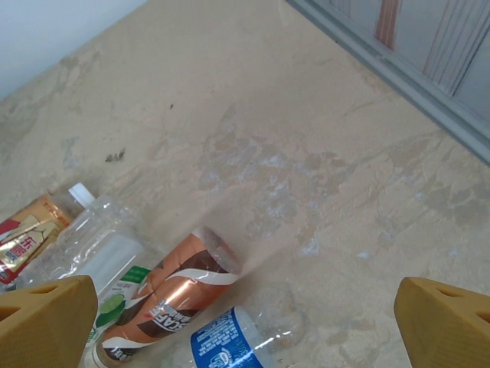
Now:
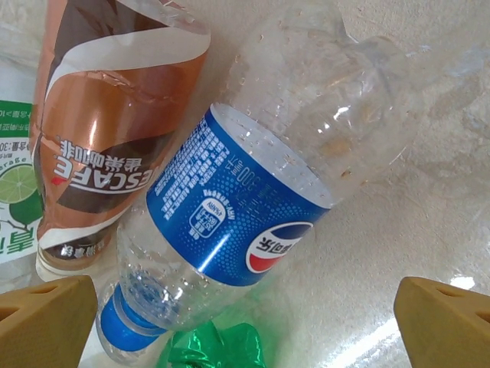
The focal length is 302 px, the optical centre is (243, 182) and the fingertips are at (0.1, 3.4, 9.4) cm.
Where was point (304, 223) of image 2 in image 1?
out of view
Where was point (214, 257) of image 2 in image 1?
out of view
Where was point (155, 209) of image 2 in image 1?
[195, 349]
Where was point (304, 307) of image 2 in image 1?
out of view
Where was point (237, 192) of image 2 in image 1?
[236, 353]
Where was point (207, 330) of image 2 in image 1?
out of view
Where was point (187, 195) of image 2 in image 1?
[214, 347]
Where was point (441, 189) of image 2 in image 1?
out of view
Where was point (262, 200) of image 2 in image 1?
[245, 360]
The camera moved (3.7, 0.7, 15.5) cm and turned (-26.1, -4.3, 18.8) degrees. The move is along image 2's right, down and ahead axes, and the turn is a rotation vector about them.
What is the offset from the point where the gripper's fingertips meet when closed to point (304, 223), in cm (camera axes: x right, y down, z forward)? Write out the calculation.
Match in image 1: out of view, so can't triangulate
Estimated depth ≈ 9.6 cm
Right of the camera = (x - centre x) × depth / focal length = (304 - 243) × 9.6 / 302 = 1.9 cm
Down from the camera = (y - centre y) × depth / focal length = (223 - 182) × 9.6 / 302 = 1.3 cm
From the fingertips = (right, down, depth) - fingertips = (1.9, 1.3, 9.6) - (0.1, 3.4, 9.4) = (1.8, -2.1, 0.2) cm
Between the fingers? maybe
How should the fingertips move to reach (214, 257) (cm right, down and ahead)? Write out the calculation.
Match in image 1: out of view, so can't triangulate
Estimated depth ≈ 9.8 cm
Right of the camera = (x - centre x) × depth / focal length = (214 - 243) × 9.8 / 302 = -0.9 cm
Down from the camera = (y - centre y) × depth / focal length = (257 - 182) × 9.8 / 302 = 2.4 cm
From the fingertips = (right, down, depth) - fingertips = (-0.9, 2.4, 9.8) - (0.1, 3.4, 9.4) = (-1.0, -1.0, 0.4) cm
Between the fingers? maybe
